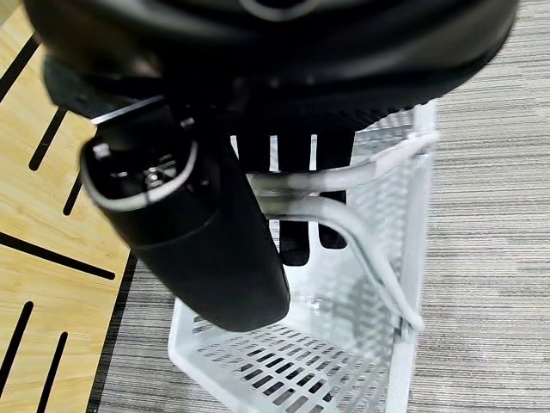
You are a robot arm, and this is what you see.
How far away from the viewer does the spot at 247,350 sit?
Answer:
301 mm
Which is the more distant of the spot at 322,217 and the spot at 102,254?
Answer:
the spot at 102,254
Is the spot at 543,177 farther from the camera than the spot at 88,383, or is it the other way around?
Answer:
the spot at 543,177
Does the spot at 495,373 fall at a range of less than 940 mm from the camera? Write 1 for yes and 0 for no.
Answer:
1
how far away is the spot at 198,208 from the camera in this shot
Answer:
61 mm
